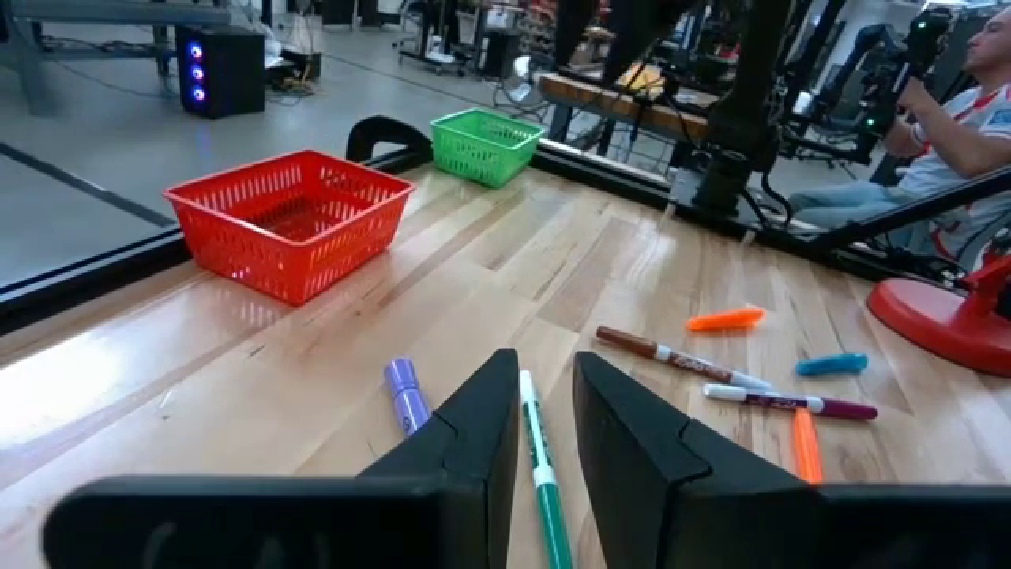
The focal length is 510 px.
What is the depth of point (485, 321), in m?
0.388
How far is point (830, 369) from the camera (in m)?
0.434
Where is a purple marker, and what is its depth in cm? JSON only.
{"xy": [402, 380], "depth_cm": 29.1}
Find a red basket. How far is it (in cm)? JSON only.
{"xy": [289, 218], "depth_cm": 44.7}
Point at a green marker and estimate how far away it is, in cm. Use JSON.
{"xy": [545, 484], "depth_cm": 25.6}
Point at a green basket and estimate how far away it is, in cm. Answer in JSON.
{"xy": [482, 143], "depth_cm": 62.8}
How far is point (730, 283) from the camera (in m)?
0.562
